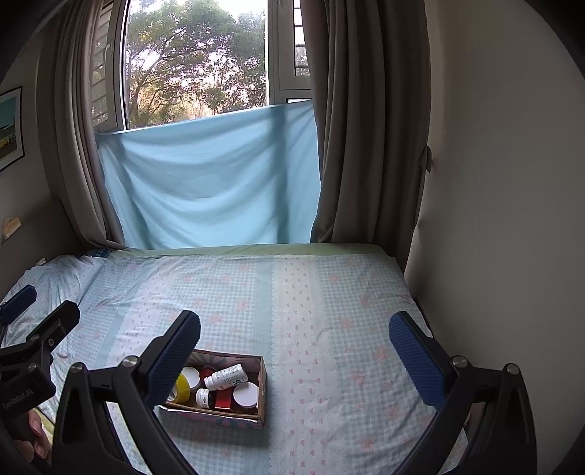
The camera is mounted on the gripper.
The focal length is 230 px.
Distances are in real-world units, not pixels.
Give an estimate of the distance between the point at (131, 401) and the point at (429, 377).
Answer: roughly 4.3 inches
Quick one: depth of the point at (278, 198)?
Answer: roughly 44.5 inches
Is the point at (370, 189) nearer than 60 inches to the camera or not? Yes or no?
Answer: yes
